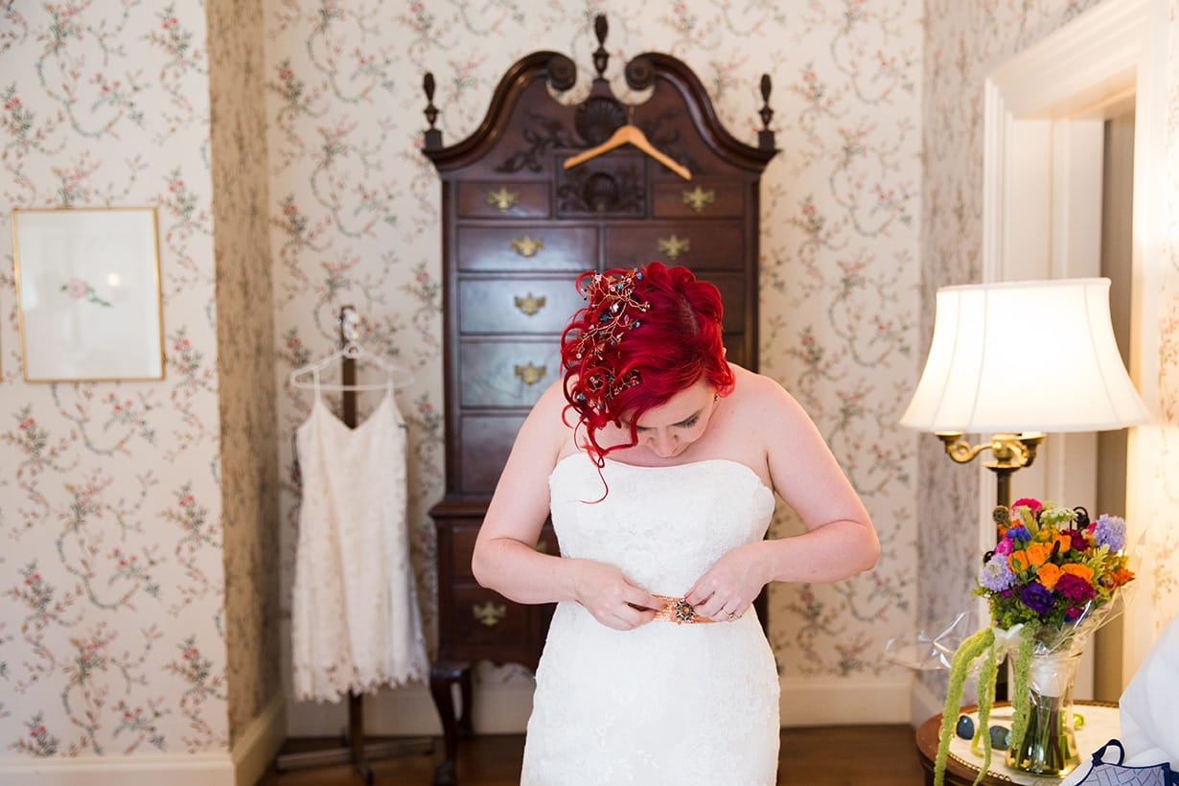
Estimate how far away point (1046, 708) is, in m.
1.87
